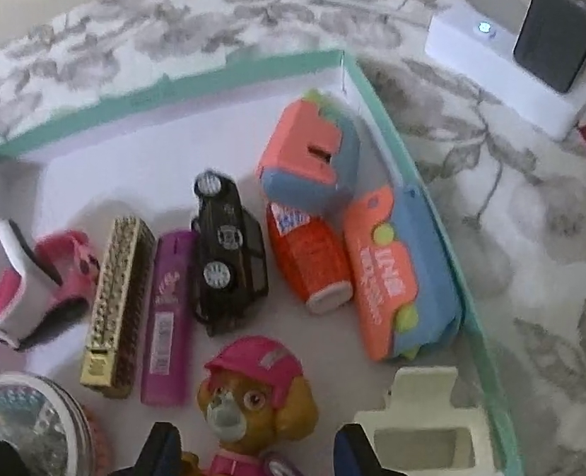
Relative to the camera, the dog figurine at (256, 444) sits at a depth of 0.13m.
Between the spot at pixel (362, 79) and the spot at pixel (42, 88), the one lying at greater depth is the spot at pixel (42, 88).
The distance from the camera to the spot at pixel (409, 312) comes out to 0.16m.
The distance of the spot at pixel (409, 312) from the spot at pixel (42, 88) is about 0.32m.
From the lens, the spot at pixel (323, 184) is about 0.18m away.
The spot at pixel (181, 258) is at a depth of 0.19m.
